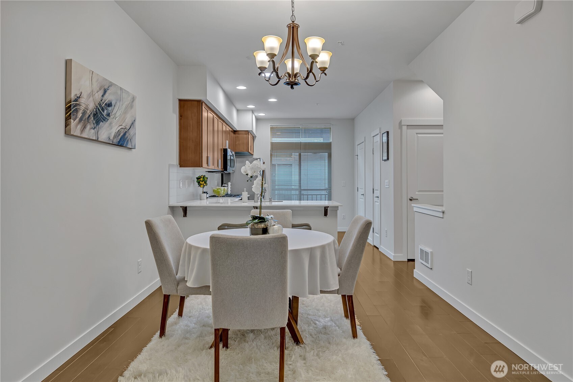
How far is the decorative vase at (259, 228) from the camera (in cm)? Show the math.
Edge pixels: (249, 228), (267, 228)
True size: about 13.1 cm
Apparent size = 267 - 249 = 18 px
Focal length: about 320 px
Depth = focal length * true size / apparent size = 320 * 13.1 / 18 = 232.9 cm
